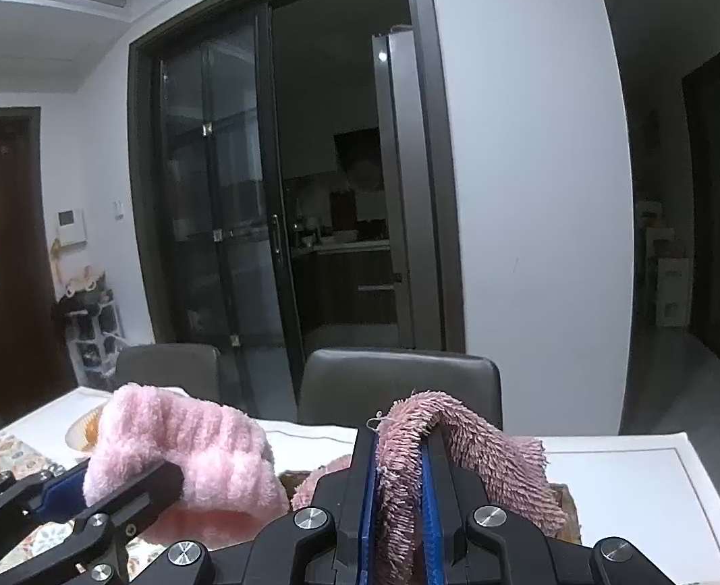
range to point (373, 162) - 3.63 meters.
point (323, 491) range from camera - 0.10 meters.
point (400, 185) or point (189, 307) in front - Point (400, 185).
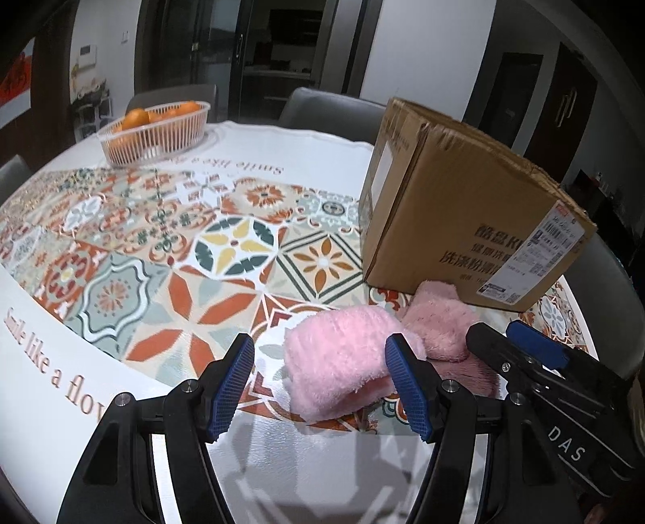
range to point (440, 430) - 0.06 meters.
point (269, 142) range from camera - 0.45 meters.
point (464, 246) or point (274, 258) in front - Point (464, 246).
